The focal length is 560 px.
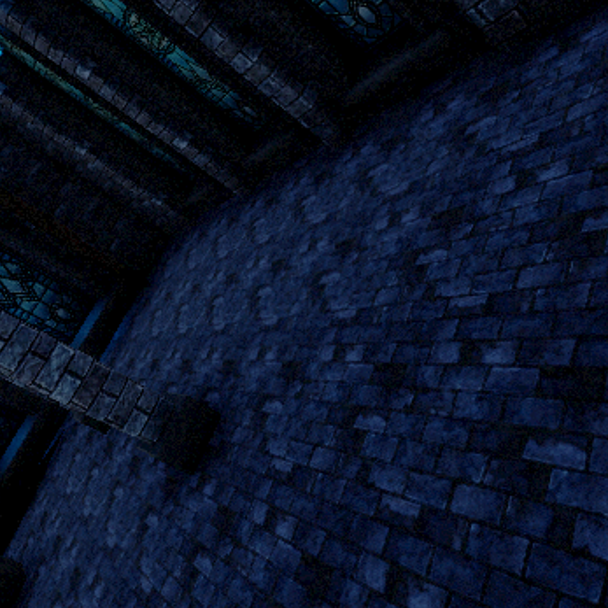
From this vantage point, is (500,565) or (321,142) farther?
(321,142)

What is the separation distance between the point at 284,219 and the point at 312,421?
3972 mm

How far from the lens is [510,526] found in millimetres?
3039

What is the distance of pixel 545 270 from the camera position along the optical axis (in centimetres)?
374

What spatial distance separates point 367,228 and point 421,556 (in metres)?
3.46

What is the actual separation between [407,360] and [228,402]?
272 centimetres

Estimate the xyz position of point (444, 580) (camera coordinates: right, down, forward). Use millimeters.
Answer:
(739, 1472, 3176)

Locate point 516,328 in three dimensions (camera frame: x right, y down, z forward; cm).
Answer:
(134, 14, 369)

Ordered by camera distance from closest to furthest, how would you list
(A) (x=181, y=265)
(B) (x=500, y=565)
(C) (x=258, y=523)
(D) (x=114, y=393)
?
1. (B) (x=500, y=565)
2. (C) (x=258, y=523)
3. (D) (x=114, y=393)
4. (A) (x=181, y=265)

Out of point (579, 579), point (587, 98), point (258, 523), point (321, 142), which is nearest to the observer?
point (579, 579)

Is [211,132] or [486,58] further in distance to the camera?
[211,132]

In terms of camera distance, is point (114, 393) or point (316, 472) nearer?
point (316, 472)

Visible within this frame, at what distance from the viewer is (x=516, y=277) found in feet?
12.8

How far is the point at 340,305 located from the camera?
558cm

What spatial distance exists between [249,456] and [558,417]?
3083 mm

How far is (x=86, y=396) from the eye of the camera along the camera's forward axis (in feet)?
18.6

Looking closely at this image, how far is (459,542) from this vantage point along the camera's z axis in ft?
10.6

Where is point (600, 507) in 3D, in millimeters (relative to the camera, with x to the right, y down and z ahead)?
(1355, 925, 2749)

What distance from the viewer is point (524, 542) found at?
9.65ft

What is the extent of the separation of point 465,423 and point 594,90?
273 cm

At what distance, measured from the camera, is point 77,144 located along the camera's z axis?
37.8ft

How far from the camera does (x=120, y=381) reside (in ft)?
19.2

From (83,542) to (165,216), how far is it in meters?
7.71
